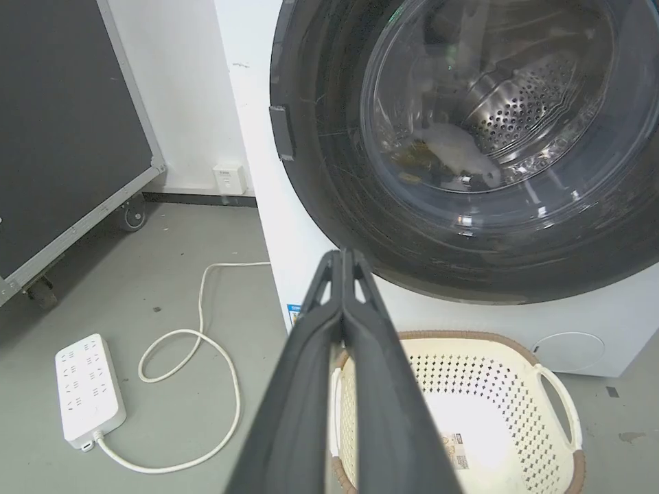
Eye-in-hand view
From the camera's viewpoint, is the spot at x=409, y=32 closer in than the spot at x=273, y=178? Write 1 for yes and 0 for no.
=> 1
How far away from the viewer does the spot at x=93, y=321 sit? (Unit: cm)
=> approx. 85.3 centimetres
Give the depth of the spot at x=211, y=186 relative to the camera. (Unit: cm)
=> approx. 121.6 centimetres
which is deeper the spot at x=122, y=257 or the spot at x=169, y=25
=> the spot at x=122, y=257
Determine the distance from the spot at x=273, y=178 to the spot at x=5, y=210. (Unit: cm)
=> approx. 65.7 centimetres
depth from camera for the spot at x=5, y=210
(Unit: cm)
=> approx. 70.9 centimetres
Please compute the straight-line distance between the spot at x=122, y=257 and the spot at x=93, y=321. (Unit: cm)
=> approx. 26.4 centimetres
